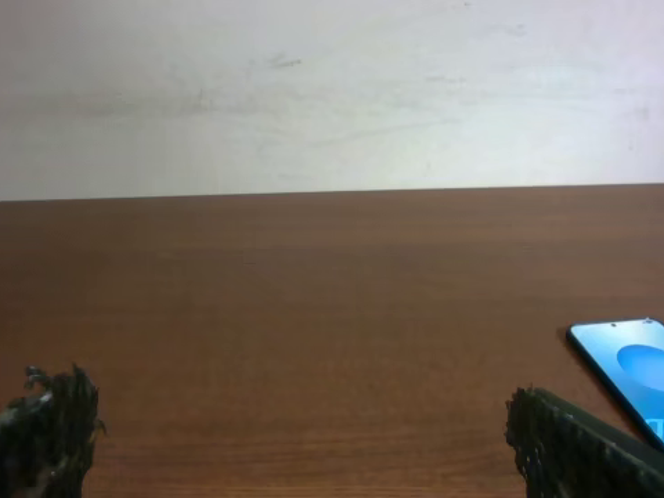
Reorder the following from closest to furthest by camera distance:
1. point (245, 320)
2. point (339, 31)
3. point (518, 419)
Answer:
1. point (518, 419)
2. point (245, 320)
3. point (339, 31)

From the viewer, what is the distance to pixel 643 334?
1.161ft

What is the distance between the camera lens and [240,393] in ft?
1.041

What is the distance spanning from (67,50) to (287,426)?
0.518 m

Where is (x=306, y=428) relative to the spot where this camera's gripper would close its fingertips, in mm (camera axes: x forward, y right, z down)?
(197, -12, 83)

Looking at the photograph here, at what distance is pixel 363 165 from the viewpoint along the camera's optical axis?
609 mm

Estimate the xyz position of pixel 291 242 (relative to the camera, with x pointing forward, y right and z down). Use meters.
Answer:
(0.506, -0.046, -0.007)

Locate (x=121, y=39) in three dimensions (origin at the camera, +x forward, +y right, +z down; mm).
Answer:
(523, -252, -251)

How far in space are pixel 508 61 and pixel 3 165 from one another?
67.5 cm

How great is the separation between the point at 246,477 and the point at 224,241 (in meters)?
0.297

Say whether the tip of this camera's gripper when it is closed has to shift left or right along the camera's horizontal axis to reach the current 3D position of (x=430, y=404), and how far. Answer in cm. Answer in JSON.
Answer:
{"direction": "right", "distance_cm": 7.2}

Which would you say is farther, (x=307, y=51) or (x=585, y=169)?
(x=585, y=169)

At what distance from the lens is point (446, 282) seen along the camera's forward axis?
434 millimetres

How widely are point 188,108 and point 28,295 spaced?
289mm

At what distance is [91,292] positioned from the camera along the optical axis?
42.6cm

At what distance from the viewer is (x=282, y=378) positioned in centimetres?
32.9

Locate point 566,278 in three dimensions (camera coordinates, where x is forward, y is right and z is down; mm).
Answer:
(438, 224, 29)

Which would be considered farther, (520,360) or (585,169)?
(585,169)

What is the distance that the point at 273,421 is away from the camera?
0.297 metres

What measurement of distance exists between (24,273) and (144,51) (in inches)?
11.47

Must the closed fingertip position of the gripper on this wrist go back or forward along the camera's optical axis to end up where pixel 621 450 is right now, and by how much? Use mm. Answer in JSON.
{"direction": "back", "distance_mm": 23}

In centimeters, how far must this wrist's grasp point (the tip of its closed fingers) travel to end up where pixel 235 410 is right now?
23.1

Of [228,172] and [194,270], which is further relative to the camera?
[228,172]

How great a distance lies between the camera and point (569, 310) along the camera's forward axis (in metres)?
0.396

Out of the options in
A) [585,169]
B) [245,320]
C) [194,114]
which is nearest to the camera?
[245,320]

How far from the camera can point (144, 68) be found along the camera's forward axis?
54.1cm

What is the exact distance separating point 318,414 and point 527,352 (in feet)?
0.561
